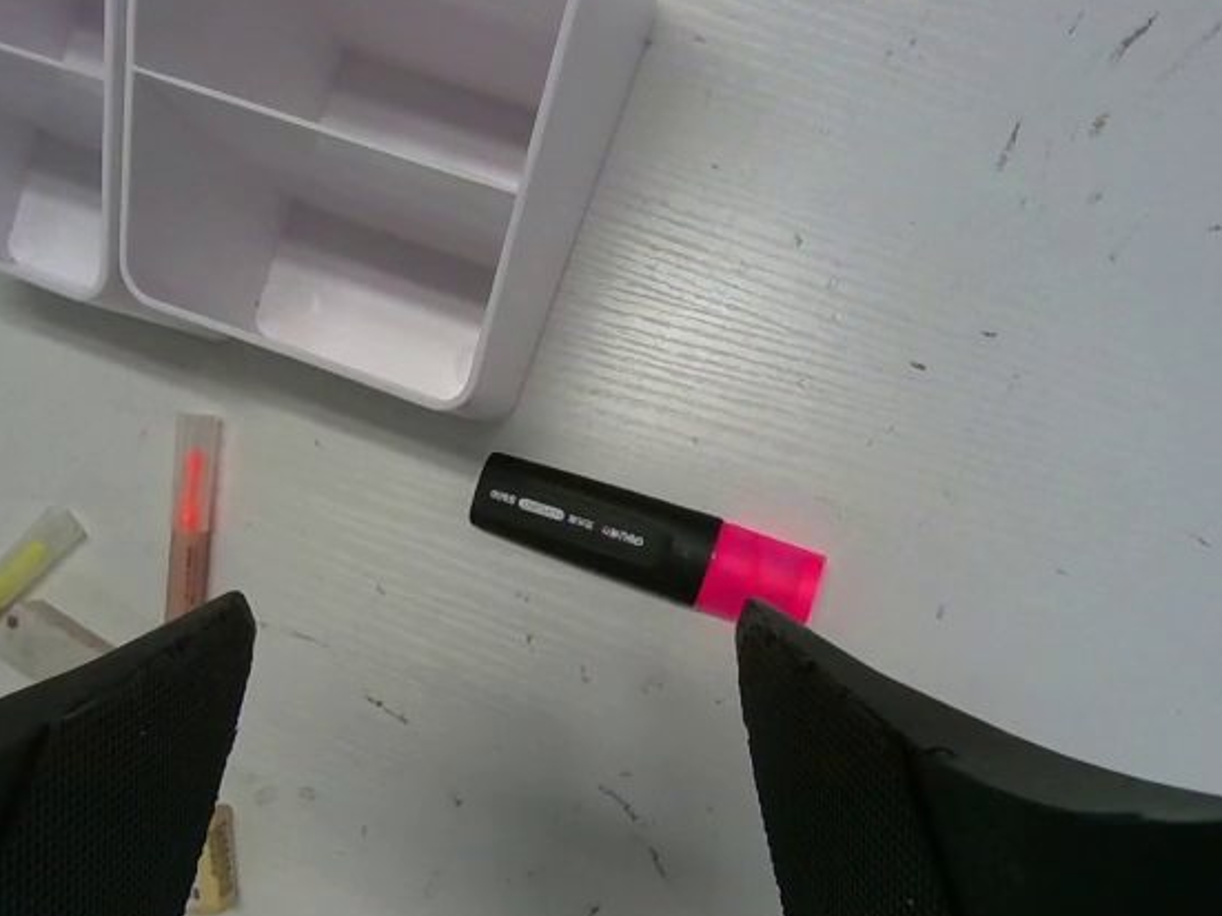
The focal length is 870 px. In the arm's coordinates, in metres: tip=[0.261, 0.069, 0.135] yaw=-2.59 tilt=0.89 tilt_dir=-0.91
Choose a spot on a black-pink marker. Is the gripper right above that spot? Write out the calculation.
Black-pink marker: pixel (642, 540)
Where the gripper would land: (562, 570)
Offset right in the image ≈ 0.025 m
Offset up in the image ≈ 0.010 m
Image right, in the arm's axes = (cos(yaw), sin(yaw)) = (cos(-2.59), sin(-2.59)) = (-0.852, -0.524)
Image up, in the arm's axes = (-sin(yaw), cos(yaw)) = (0.524, -0.852)
Move = offset right × image right + offset up × image up = 0.025 × (-0.852, -0.524) + 0.010 × (0.524, -0.852) = (-0.016, -0.022) m
Goal = tip + move = (0.261, 0.069) + (-0.016, -0.022) = (0.245, 0.047) m
Length of the move = √((-0.016)² + (-0.022)²) = 0.027 m
Lined up (within 0.02 m)? 0.027 ≥ 0.02, so no
